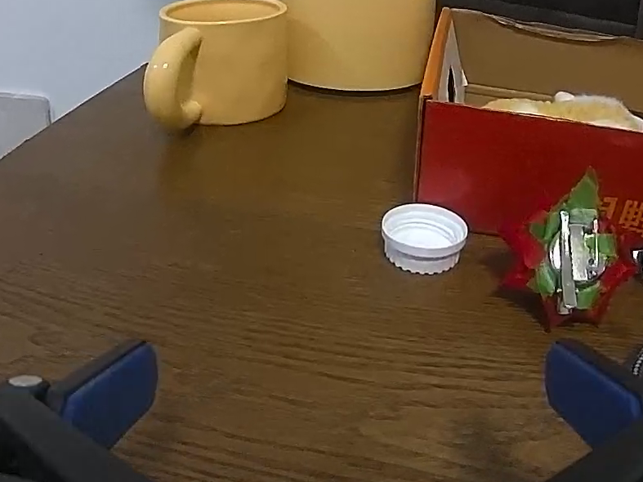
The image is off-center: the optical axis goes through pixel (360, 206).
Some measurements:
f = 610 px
How is the red-green foil star positioned relative to the camera? Give its x, y, z in centimeters, where the axes are x right, y down, z forward. -> (9.1, 2.9, 24.5)
Can you work out the 3D position of the yellow mug relative to the camera? Please use x right, y down, z forward and give the numbers in centimeters. -> (-9.2, -8.6, 40.3)
